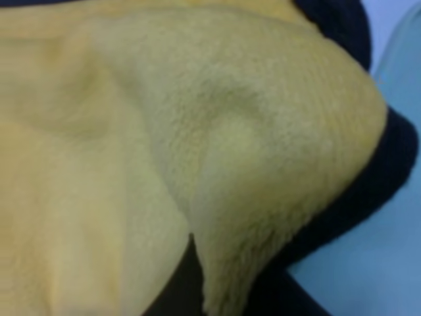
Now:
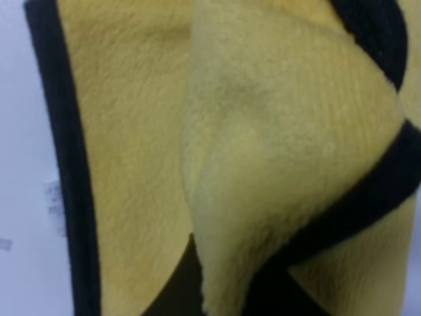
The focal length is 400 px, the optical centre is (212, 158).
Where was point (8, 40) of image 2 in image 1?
out of view
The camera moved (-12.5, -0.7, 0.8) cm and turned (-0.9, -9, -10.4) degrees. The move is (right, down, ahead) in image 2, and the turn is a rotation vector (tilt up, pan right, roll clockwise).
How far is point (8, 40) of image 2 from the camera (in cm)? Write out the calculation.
Match in image 1: out of view, so can't triangulate
Depth ≈ 14.1 cm
